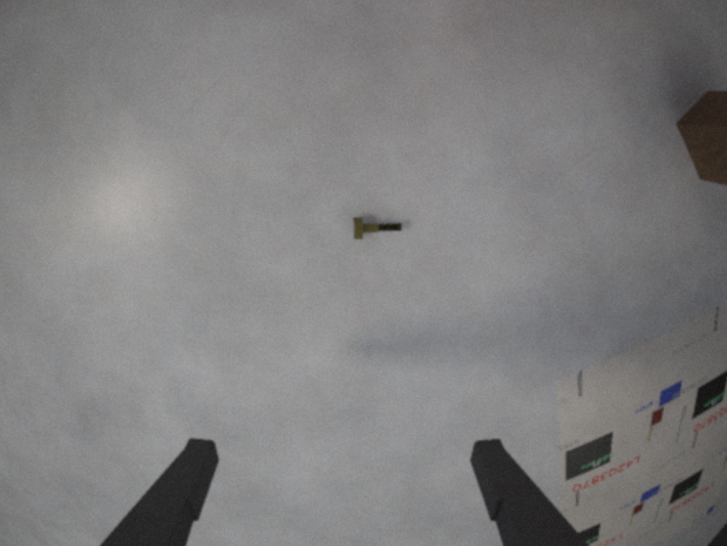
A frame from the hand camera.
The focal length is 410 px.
Input: Work out how far the spot at x=271, y=260 is from the camera's viewpoint.
Output: 18.4 centimeters
Input: Checking: how far is the bolt at x=373, y=227 from my camera right now?
Output: 17.4 centimeters
Input: Depth of the spot at x=480, y=348 from the viewer?
Output: 20.2 centimeters
Input: What's the depth of the spot at x=421, y=110 in this frame?
Output: 16.5 centimeters
Input: Could you estimate how far the spot at x=260, y=531 is from the camera?
Output: 24.7 centimeters
